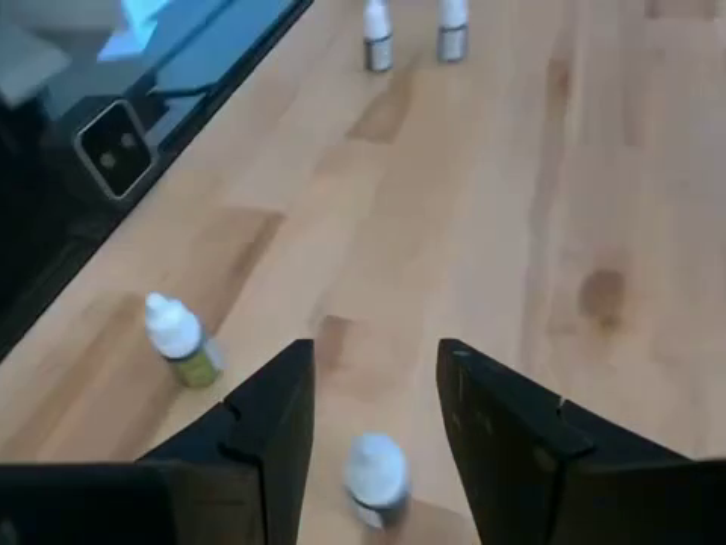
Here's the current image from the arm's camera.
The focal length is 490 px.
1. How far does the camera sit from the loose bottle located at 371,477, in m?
0.134 m
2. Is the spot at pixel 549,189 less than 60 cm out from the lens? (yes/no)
Yes
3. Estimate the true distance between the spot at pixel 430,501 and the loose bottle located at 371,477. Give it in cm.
4.6 cm
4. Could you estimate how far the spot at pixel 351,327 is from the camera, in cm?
21.8 cm
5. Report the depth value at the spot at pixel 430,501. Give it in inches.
6.7 in
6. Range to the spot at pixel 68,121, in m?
0.248 m
